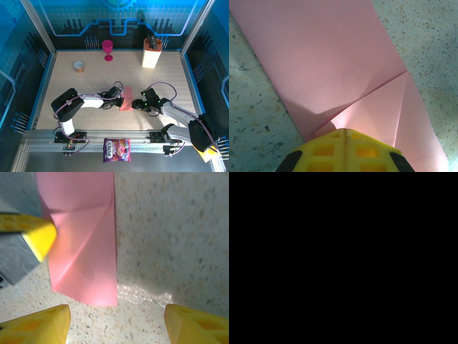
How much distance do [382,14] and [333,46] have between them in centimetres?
5.5

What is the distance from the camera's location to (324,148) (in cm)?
7.2

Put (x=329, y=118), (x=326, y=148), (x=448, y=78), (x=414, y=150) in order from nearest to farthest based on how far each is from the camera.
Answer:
1. (x=326, y=148)
2. (x=329, y=118)
3. (x=414, y=150)
4. (x=448, y=78)

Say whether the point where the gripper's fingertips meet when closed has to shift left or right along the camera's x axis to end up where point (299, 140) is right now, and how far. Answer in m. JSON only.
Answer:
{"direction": "left", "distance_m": 0.028}

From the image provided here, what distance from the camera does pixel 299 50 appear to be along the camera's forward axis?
9.1cm

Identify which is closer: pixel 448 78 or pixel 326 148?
pixel 326 148

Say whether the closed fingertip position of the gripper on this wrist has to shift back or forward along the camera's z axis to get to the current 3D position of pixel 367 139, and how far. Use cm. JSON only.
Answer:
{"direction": "back", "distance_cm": 1.7}

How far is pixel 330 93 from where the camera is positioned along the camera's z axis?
0.10 m

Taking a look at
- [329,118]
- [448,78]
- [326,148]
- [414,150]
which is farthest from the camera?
[448,78]

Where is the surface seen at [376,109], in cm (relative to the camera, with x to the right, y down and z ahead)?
(2.5, 1.8, 10.6)

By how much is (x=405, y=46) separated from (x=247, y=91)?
4.95 inches

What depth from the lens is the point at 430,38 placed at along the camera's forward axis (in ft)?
0.45

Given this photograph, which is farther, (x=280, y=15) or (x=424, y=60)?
(x=424, y=60)

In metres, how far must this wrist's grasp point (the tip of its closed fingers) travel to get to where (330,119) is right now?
0.01

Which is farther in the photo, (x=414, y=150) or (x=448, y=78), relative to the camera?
(x=448, y=78)

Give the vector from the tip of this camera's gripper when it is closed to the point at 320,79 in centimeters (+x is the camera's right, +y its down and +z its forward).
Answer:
(-1.7, -3.9, 0.1)

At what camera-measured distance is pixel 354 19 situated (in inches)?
4.27

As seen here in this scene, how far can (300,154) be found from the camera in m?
0.06

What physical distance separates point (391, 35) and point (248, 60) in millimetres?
109

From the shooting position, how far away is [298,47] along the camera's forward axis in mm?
91

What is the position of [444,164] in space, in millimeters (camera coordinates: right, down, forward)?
(91, 71, 125)

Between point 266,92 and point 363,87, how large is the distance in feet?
0.22

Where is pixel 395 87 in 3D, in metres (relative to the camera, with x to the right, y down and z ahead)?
(0.043, 0.001, 0.115)

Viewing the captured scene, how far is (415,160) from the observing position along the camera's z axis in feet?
0.37

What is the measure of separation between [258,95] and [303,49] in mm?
39

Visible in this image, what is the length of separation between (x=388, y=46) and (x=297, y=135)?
0.10 meters

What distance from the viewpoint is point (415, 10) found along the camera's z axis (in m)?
0.13
